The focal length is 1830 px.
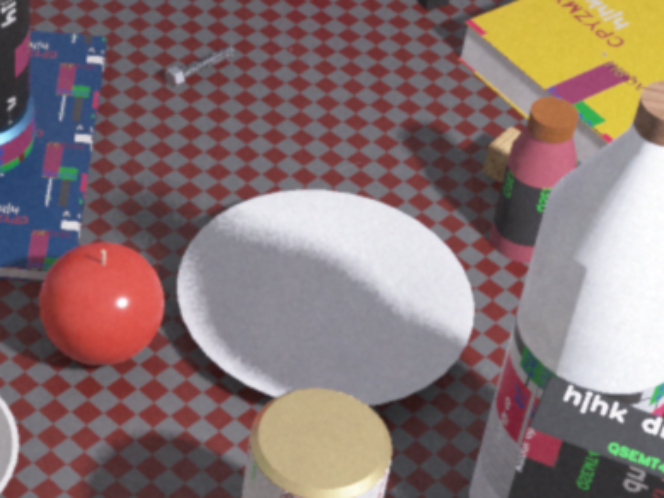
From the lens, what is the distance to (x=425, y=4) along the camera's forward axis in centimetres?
139.8

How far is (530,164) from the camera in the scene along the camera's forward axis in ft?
3.818

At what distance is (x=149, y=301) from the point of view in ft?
3.552

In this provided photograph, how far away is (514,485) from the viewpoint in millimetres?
933

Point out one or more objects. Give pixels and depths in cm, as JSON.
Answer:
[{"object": "bolt", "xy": [181, 74], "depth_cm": 129.9}]

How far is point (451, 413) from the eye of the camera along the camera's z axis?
3.675ft

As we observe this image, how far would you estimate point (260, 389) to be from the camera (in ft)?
3.579

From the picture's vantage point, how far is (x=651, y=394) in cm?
94.9

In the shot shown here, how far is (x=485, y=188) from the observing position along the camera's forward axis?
4.155ft
